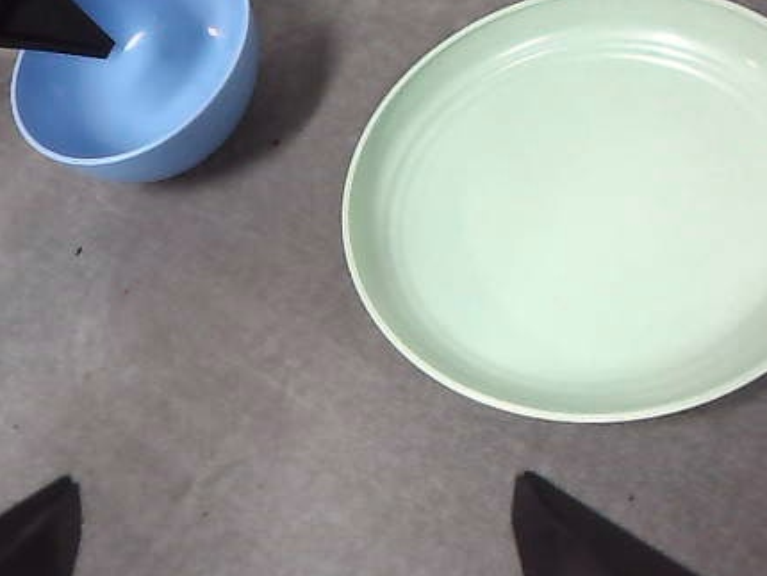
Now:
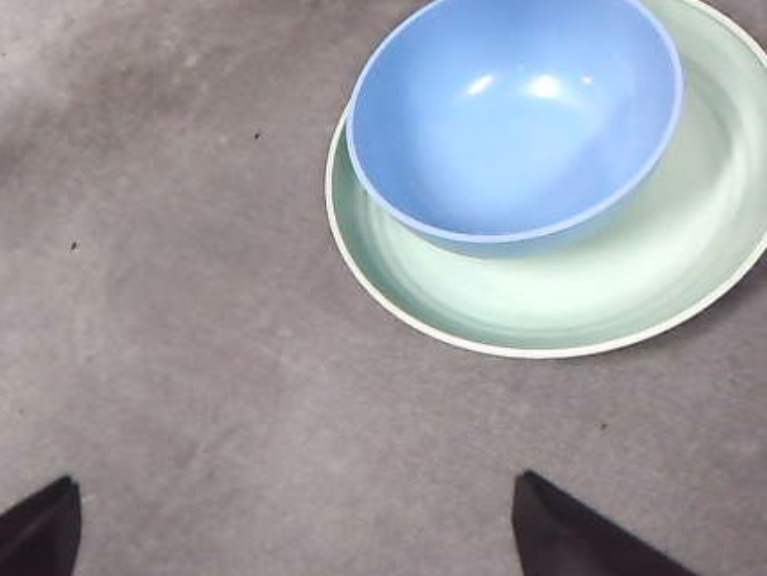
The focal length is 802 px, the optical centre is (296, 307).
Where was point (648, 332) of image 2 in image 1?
[689, 401]
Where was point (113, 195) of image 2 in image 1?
[122, 199]
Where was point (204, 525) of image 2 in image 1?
[195, 567]
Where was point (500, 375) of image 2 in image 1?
[520, 431]
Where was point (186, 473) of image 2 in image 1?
[180, 509]
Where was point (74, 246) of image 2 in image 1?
[78, 252]
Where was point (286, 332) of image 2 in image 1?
[293, 363]
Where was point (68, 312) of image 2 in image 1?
[69, 324]
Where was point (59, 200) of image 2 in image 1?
[67, 201]
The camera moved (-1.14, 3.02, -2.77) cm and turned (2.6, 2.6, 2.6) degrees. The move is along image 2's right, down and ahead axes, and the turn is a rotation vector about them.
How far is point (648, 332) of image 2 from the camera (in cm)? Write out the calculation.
Match in image 1: (689, 401)
Lens distortion: small
With the camera's turn undone = (689, 401) rotated by (-2.6, -2.6, -2.6) degrees = (652, 419)
Shift in y = 419 - 332 = 87 px
Pixels from centre = 419 - 307 = 112 px
Depth = (focal length · move down - pixels from centre · move ahead) / shift = (802 · 3.02 - 112 · (-2.77)) / 87 = (2422.04 - (-310.24)) / 87 = 2732.28 / 87 = 31.4 cm
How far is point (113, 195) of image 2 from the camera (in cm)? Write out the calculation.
Match in image 1: (122, 199)
Lens distortion: small
With the camera's turn undone = (122, 199) rotated by (-2.6, -2.6, -2.6) degrees = (80, 244)
Shift in y = 244 - 195 = 49 px
Pixels from centre = 244 - 307 = -63 px
Depth = (focal length · move down - pixels from centre · move ahead) / shift = (802 · 3.02 - (-63) · (-2.77)) / 49 = (2422.04 - 174.51) / 49 = 2247.53 / 49 = 45.9 cm
